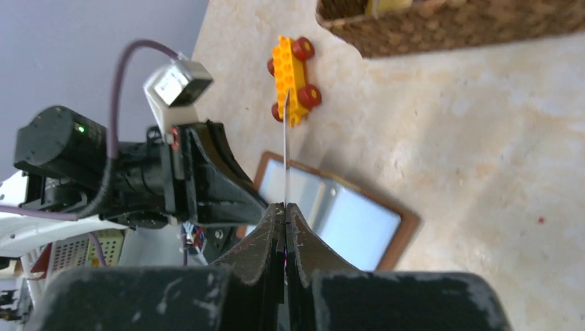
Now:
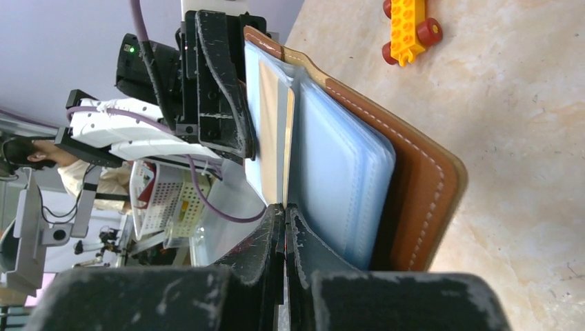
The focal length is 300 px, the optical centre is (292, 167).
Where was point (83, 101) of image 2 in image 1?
out of view
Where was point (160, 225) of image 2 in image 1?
hidden
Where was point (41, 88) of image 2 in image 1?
out of view
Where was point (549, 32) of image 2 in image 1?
[398, 108]
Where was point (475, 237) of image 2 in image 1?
hidden
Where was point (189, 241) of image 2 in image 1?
hidden
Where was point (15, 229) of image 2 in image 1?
out of view
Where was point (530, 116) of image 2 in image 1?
[394, 180]
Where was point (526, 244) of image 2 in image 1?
hidden
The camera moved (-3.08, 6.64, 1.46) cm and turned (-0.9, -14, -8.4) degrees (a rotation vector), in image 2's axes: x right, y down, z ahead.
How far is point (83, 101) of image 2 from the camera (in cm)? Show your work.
Same point in image 1: out of view, so can't triangulate
Depth by eye ≈ 44.9 cm
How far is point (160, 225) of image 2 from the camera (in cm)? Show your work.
Same point in image 1: hidden, so can't triangulate
Depth by eye ≈ 90.0 cm
